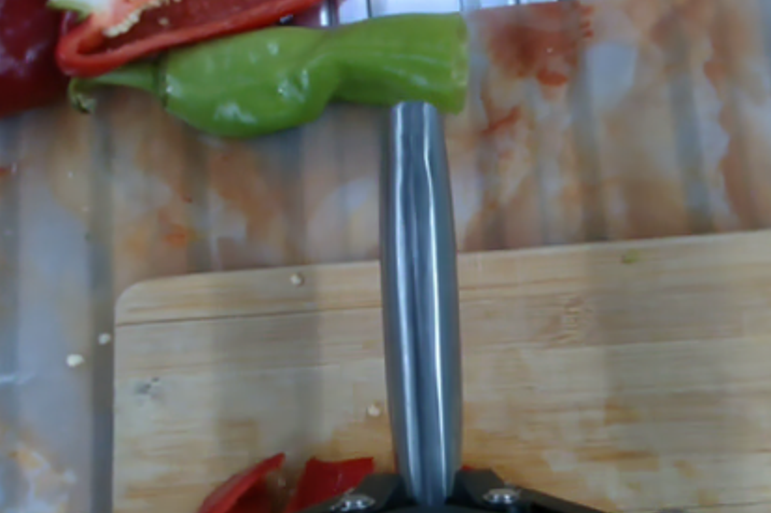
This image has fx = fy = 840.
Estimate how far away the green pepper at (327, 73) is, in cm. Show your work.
Physical size: about 15.2 cm
Opposite edges: (75, 106), (466, 56)
Size in the image = sqrt((466 - 75)^2 + (106 - 56)^2) = 394 px
Distance = focal length * physical size / size in the image = 840 * 15.2 / 394 = 32.4 cm
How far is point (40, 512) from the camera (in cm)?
33.0
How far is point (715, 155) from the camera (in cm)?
33.5
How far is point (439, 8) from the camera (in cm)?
35.8
